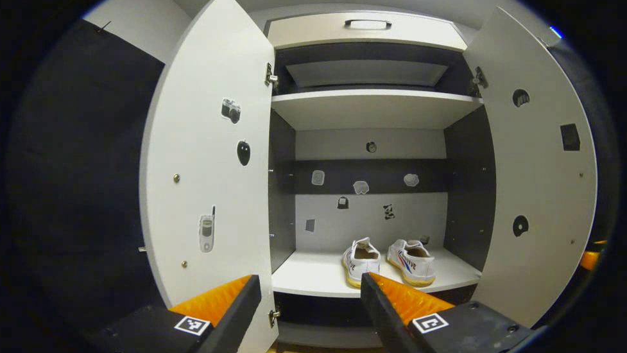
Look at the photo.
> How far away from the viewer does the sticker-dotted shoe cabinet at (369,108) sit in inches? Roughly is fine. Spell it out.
Eighteen inches
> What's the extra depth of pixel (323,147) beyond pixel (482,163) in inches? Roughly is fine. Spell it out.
Eleven inches
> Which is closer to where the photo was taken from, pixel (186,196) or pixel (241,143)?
Pixel (186,196)
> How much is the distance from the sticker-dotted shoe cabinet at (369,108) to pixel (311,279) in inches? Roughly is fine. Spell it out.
Eighteen inches
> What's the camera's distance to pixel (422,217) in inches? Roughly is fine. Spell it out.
Twenty-two inches
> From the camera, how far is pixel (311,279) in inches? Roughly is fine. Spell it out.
Sixteen inches
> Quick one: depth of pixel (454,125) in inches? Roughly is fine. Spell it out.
Nineteen inches
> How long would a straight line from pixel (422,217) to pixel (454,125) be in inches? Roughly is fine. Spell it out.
Thirteen inches
